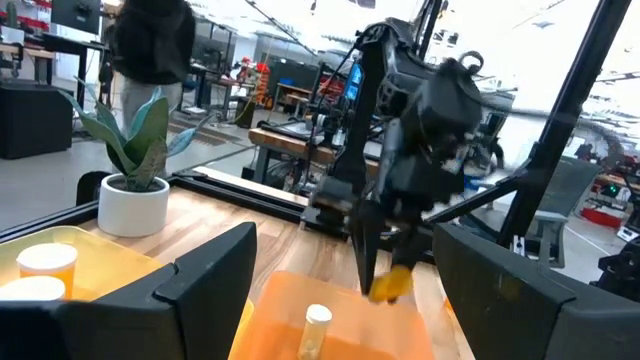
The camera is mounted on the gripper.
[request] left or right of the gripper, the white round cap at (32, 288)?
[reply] left
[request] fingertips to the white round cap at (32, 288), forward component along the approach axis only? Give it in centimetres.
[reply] 13.3 cm
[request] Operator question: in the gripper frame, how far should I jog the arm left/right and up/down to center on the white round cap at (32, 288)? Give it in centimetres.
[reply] left: 26.2 cm; down: 12.6 cm
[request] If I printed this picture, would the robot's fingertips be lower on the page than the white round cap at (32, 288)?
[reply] no
